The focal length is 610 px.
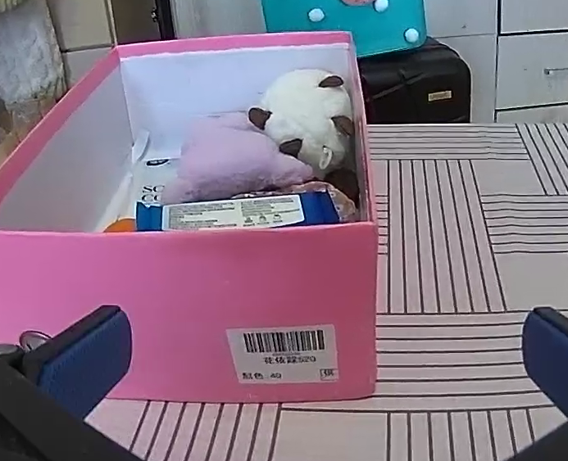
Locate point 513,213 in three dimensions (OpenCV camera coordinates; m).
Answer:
(0.171, -0.011, 0.435)

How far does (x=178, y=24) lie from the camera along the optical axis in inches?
47.64

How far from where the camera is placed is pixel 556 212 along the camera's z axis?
1.408 ft

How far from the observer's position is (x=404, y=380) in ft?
1.031

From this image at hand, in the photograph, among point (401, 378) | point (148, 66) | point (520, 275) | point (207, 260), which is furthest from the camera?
point (148, 66)

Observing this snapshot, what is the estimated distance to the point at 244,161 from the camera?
0.427m

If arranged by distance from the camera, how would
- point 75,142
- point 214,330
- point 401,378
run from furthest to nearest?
point 75,142 > point 401,378 > point 214,330

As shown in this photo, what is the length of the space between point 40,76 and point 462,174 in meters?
1.089

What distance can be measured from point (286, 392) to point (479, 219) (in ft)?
0.690

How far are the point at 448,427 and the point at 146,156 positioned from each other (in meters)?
0.365

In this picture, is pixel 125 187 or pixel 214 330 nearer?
pixel 214 330

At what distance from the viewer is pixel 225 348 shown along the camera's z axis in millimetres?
286

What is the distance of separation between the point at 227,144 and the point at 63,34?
1.062 meters

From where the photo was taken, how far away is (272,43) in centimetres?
48.6

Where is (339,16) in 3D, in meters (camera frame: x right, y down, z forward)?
(0.098, -0.381, 1.044)

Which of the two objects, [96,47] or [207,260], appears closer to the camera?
[207,260]

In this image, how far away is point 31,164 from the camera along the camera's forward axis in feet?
1.149

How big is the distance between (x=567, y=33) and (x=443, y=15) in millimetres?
317

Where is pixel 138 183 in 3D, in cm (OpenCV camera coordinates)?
(-11.3, -3.5, 46.5)

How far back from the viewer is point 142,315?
27.7 centimetres

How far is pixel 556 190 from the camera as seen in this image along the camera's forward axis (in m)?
0.455

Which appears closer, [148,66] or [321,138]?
[321,138]

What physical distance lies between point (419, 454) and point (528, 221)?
21.9cm
